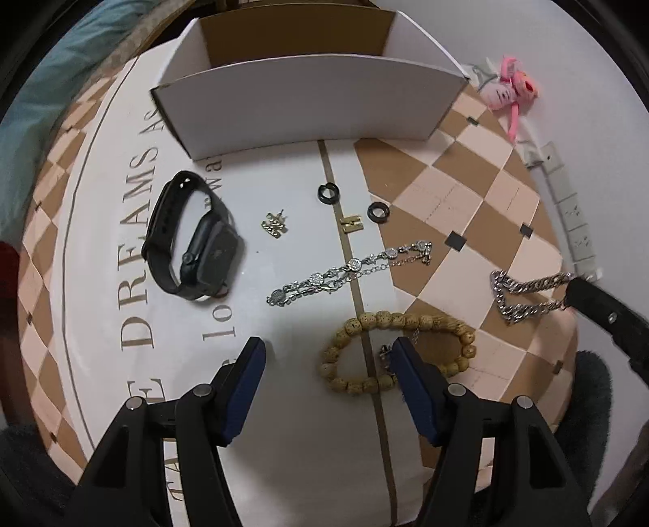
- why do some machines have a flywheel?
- a flywheel stores spinning energy so the machine runs more smoothly.
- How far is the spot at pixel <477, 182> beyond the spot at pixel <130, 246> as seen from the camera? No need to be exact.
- The gap is 4 cm.
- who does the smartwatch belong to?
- can't tell from the photo
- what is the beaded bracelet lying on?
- the table
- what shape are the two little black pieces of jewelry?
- round, like rings
